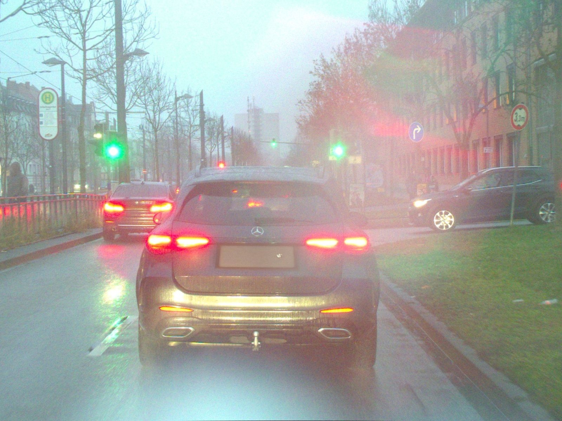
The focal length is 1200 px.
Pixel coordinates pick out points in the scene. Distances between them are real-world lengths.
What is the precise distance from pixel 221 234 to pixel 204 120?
813 mm

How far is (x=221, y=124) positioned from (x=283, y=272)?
111 centimetres

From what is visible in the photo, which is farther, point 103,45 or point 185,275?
point 103,45

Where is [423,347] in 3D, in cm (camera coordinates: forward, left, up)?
(830, -98, -94)

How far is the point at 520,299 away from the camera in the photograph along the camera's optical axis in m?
13.2

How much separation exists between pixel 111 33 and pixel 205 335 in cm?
3074

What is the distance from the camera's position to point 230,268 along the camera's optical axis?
8.34 metres

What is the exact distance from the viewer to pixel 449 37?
3498 centimetres

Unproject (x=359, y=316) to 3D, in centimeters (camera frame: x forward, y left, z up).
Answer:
(832, -54, -73)

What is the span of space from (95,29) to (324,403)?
3056 centimetres

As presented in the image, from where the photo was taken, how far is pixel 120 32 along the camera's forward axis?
123 feet

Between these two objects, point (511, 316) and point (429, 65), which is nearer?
point (511, 316)

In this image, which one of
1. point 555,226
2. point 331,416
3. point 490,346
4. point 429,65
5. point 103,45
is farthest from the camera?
point 103,45

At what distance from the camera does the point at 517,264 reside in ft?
57.2

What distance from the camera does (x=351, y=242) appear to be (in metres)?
8.40

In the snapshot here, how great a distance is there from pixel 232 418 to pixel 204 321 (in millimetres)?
682

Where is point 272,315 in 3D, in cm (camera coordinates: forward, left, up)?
(836, 6, -73)

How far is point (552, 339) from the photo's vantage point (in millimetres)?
10109

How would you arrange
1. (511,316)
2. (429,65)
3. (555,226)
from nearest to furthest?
(511,316), (555,226), (429,65)

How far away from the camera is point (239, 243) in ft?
27.6

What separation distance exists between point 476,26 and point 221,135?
3066 centimetres

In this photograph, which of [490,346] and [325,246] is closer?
[325,246]

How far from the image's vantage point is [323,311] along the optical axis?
8.31 m
